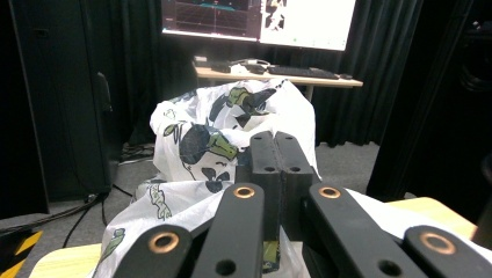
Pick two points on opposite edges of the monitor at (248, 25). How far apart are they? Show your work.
Actual size: about 115.1 cm
Edges: (163, 25), (349, 25)
Size in pixels = 349 - 163 = 186 px
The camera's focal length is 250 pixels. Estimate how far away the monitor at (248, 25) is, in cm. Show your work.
Distance from the camera = focal length * actual size / size in pixels = 250 * 115.1 / 186 = 154.7 cm
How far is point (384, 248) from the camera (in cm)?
5.2
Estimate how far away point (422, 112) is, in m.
1.296
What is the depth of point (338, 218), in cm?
6.2
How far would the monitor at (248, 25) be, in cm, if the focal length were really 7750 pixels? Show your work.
Distance from the camera = focal length * actual size / size in pixels = 7750 * 115.1 / 186 = 4795.8 cm
